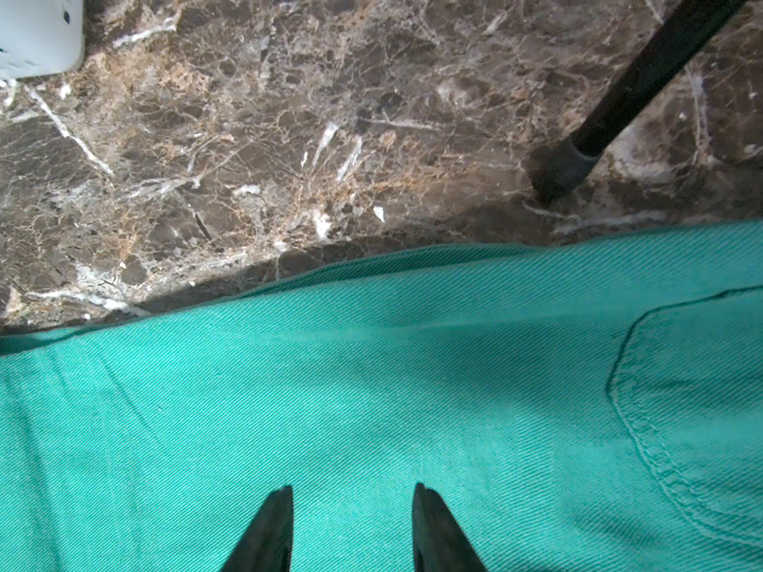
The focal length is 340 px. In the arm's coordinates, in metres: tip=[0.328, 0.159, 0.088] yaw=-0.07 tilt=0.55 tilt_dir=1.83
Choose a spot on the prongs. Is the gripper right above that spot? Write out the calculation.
Prongs: pixel (265, 548)
Spot straight below the gripper: (378, 428)
Offset right in the picture ≈ -0.012 m
Offset up in the picture ≈ 0.002 m
Picture right, in the arm's axes = (cos(yaw), sin(yaw)) = (cos(-0.07), sin(-0.07)) = (0.998, -0.070)
Picture up, in the arm's axes = (-sin(yaw), cos(yaw)) = (0.070, 0.998)
Move = offset right × picture right + offset up × picture up = -0.012 × (0.998, -0.070) + 0.002 × (0.070, 0.998) = (-0.012, 0.003) m
Goal = tip + move = (0.328, 0.159) + (-0.012, 0.003) = (0.316, 0.162) m
Length of the move = √((-0.012)² + 0.003²) = 0.012 m
Lined up (within 0.02 m)? 0.012 < 0.02, so yes
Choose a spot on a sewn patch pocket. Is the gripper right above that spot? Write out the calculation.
Sewn patch pocket: pixel (732, 417)
Spot straight below the gripper: (378, 428)
Offset right in the picture ≈ 0.137 m
Offset up in the picture ≈ 0.015 m
Picture right, in the arm's axes = (cos(yaw), sin(yaw)) = (cos(-0.07), sin(-0.07)) = (0.998, -0.070)
Picture up, in the arm's axes = (-sin(yaw), cos(yaw)) = (0.070, 0.998)
Move = offset right × picture right + offset up × picture up = 0.137 × (0.998, -0.070) + 0.015 × (0.070, 0.998) = (0.138, 0.005) m
Goal = tip + move = (0.328, 0.159) + (0.138, 0.005) = (0.466, 0.164) m
Length of the move = √(0.138² + 0.005²) = 0.138 m
Lined up (within 0.02 m)? 0.138 ≥ 0.02, so no
